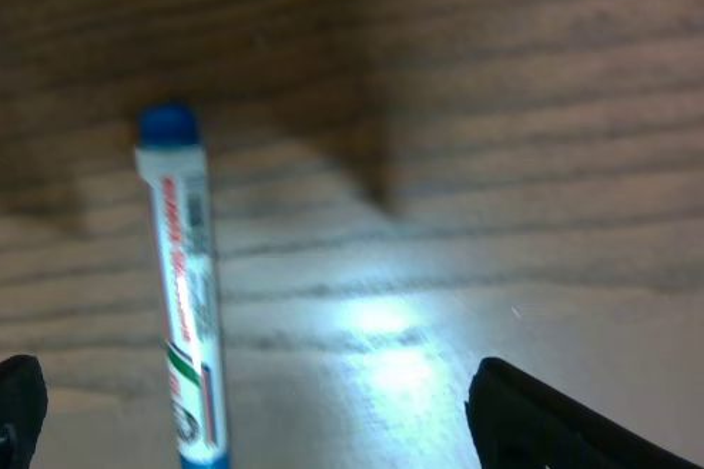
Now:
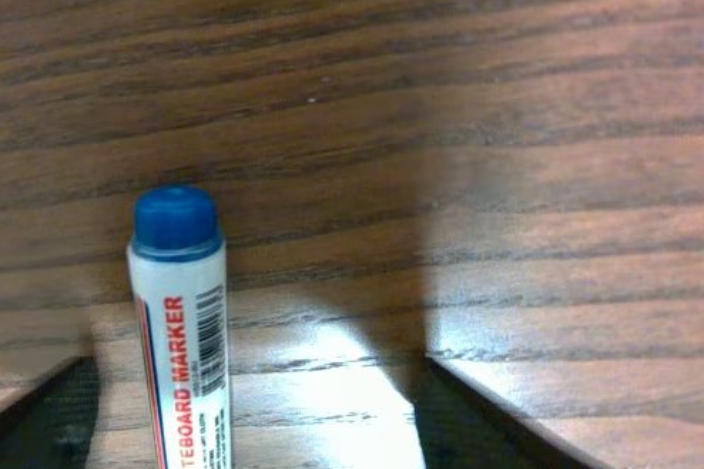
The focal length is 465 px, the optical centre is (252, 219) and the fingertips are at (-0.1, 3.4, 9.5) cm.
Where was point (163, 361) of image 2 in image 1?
[163, 228]
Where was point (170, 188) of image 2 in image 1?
[165, 107]
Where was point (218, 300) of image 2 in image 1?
[202, 185]
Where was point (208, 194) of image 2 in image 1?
[191, 110]
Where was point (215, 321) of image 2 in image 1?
[199, 201]
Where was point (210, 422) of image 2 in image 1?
[199, 278]
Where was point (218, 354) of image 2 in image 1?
[202, 225]
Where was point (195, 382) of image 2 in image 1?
[188, 246]
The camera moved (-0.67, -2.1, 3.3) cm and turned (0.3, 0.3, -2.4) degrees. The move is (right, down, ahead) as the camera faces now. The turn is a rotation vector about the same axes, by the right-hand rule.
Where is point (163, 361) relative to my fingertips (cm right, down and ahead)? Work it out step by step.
In image 1: (163, 228)
Lens distortion: small
Corrected for the turn = (163, 228) rotated by (-0.3, -0.3, 2.4) degrees = (160, 227)
Disparity in y = 227 − 361 = -134 px
Pixels from centre = 227 − 219 = 8 px
Depth = (focal length × move down − pixels from centre × move ahead) ÷ disparity = (465 × (-2.1) − 8 × 3.3) ÷ (-134) = (-976.5 − 26.4) ÷ (-134) = -1002.9 ÷ (-134) = 7.5 cm
Right of the camera = (x − centre x) × depth ÷ focal length = (163 − 252) × 7.5 ÷ 465 = -1.4 cm
Down from the camera = (y − centre y) × depth ÷ focal length = (361 − 219) × 7.5 ÷ 465 = 2.3 cm
Offset = (right, down, depth) − fingertips = (-1.4, 2.3, 7.5) − (-0.1, 3.4, 9.5) = (-1.3, -1.1, -2.0) cm
Is that point where the fingertips would close? no
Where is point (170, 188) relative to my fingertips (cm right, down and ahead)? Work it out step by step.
In image 1: (165, 107)
Lens distortion: small
Corrected for the turn = (165, 107) rotated by (-0.3, -0.3, 2.4) degrees = (167, 106)
Disparity in y = 106 − 188 = -82 px
Pixels from centre = 106 − 219 = -113 px
Depth = (focal length × move down − pixels from centre × move ahead) ÷ disparity = (465 × (-2.1) − (-113) × 3.3) ÷ (-82) = (-976.5 − (-372.9)) ÷ (-82) = -603.6 ÷ (-82) = 7.4 cm
Right of the camera = (x − centre x) × depth ÷ focal length = (170 − 252) × 7.4 ÷ 465 = -1.3 cm
Down from the camera = (y − centre y) × depth ÷ focal length = (188 − 219) × 7.4 ÷ 465 = -0.5 cm
Offset = (right, down, depth) − fingertips = (-1.3, -0.5, 7.4) − (-0.1, 3.4, 9.5) = (-1.2, -3.9, -2.1) cm
Is that point where the fingertips would close? no
